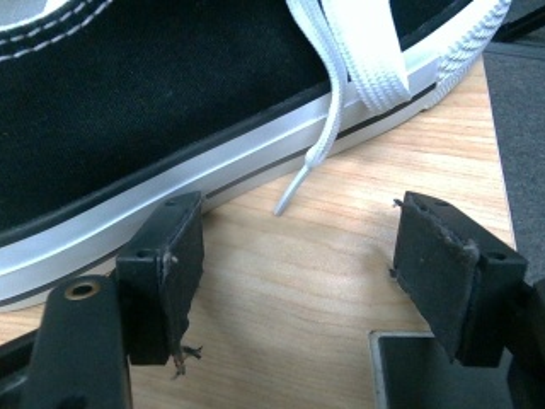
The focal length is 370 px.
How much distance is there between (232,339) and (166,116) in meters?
0.066

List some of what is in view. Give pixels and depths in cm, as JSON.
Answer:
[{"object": "sneaker", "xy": [75, 111], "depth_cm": 7.9}]

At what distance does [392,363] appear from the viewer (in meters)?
0.102

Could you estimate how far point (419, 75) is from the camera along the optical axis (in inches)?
4.89

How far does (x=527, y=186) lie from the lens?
866 millimetres

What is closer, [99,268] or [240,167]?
[99,268]

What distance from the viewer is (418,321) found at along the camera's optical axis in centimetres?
11.2

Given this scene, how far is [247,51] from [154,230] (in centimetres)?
5.2

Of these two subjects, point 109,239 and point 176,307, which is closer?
point 176,307

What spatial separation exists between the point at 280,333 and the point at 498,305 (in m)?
0.060

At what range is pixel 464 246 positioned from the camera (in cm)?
7.1

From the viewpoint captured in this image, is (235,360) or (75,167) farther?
(235,360)

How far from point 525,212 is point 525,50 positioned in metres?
0.606

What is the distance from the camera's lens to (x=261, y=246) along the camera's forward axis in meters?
0.123

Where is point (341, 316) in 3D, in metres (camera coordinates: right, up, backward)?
(0.021, -0.034, -0.112)

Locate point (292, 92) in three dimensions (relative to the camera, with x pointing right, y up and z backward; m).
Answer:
(0.005, 0.032, -0.105)

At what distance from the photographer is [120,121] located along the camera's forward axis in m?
0.085

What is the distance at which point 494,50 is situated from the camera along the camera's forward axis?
3.720 ft
